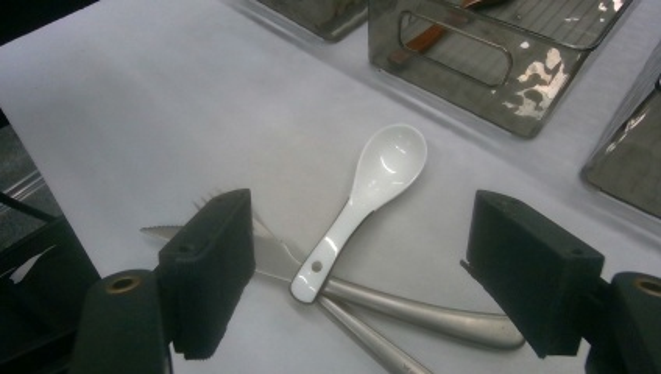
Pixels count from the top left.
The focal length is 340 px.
Q: What's the straight distance from point (97, 155) over to point (445, 197), in inches?
A: 10.8 inches
Q: Checking: how far is point (267, 192) from my camera right now, in inches?
A: 9.5 inches
Q: does point (123, 108) sit closer to the lens than point (622, 225) does
A: Nope
Q: What's the depth of point (445, 197) in this frame, in inches?
A: 8.9 inches
